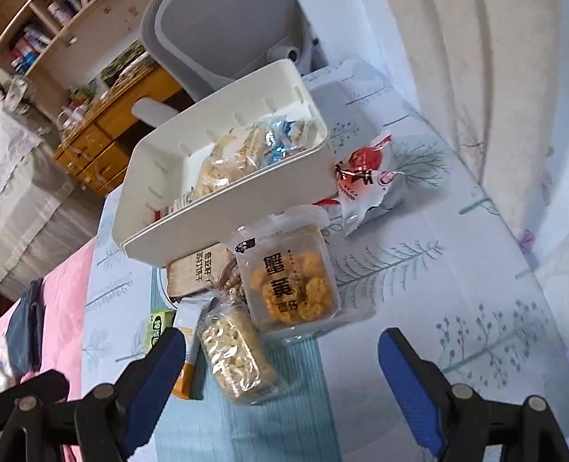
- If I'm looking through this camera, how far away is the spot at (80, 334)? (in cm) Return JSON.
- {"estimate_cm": 63.6}
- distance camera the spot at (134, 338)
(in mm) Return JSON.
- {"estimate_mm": 361}
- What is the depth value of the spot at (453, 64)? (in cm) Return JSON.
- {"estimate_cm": 19.7}
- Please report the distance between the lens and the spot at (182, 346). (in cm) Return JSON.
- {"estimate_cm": 10.7}
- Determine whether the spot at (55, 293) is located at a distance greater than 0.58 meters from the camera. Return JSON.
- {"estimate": true}
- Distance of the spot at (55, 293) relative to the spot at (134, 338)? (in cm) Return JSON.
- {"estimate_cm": 74.8}
